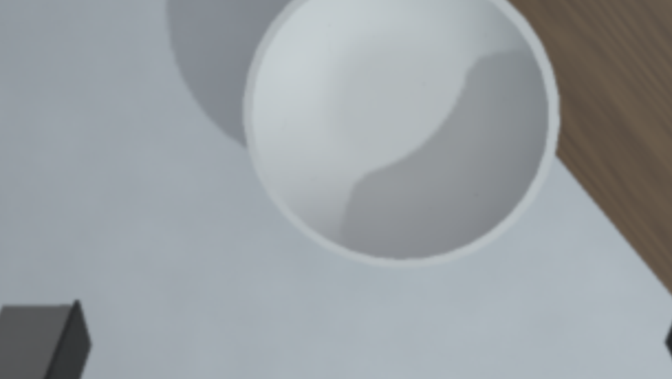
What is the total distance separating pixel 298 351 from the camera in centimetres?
28.3

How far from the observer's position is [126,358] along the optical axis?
0.979 feet

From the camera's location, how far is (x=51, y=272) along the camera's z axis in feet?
0.955

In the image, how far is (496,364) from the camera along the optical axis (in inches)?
10.60

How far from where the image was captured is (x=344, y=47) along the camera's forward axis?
23.5cm
